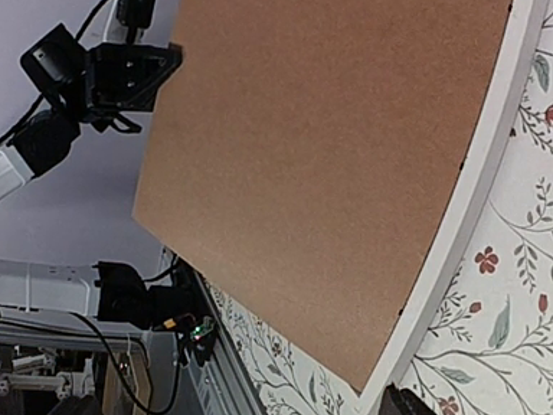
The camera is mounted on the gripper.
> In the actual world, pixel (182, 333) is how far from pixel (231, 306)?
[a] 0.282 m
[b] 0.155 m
b
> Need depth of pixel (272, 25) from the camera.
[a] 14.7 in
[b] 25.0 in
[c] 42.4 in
a
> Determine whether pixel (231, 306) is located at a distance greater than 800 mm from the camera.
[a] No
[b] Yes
a
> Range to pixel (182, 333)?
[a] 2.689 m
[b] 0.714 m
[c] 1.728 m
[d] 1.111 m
b
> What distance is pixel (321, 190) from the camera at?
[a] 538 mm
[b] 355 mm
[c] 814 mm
b
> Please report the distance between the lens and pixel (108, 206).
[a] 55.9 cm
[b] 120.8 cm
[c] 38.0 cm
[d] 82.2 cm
d
